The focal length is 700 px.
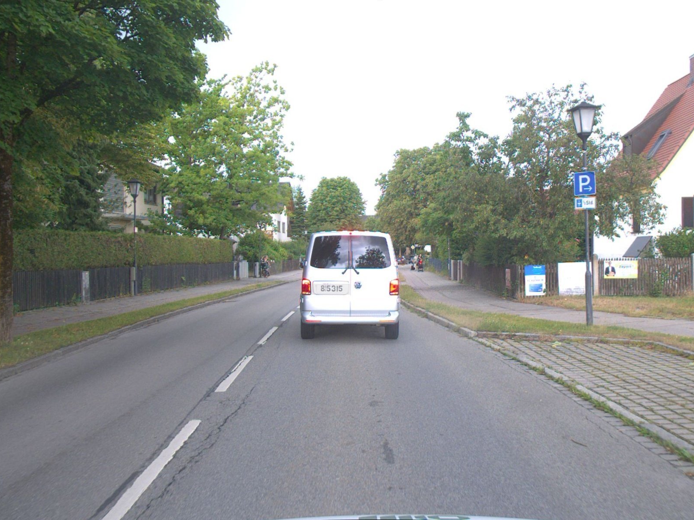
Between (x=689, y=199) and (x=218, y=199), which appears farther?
(x=218, y=199)

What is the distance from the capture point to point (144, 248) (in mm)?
27627

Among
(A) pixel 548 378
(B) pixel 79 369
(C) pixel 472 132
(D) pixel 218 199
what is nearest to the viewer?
(A) pixel 548 378

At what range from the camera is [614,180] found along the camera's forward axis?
23.6 metres

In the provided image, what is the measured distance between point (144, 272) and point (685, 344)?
2181 cm

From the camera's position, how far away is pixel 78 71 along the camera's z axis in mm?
10880

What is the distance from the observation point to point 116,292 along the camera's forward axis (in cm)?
2523

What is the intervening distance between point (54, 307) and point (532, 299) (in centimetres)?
1388

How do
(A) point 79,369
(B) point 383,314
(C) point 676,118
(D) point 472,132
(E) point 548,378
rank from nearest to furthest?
(E) point 548,378 < (A) point 79,369 < (B) point 383,314 < (D) point 472,132 < (C) point 676,118

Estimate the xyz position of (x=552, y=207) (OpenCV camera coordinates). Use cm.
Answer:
(600, -147, 2022)

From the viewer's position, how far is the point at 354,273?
40.3ft

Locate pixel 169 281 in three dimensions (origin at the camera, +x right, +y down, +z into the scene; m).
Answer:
(-7.72, 0.88, 30.92)

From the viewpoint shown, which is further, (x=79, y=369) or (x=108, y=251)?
(x=108, y=251)

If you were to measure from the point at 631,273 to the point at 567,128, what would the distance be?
4.60 metres

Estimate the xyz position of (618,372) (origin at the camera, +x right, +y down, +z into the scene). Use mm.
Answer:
(3551, 1410, 9030)

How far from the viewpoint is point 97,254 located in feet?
77.6

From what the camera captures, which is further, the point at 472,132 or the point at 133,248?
the point at 133,248

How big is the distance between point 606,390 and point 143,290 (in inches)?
889

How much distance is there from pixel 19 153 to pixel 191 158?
26.4 metres

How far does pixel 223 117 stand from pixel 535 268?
91.3 ft

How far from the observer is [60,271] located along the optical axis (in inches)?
836

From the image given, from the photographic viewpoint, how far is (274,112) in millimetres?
42358

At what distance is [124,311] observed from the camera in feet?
69.9
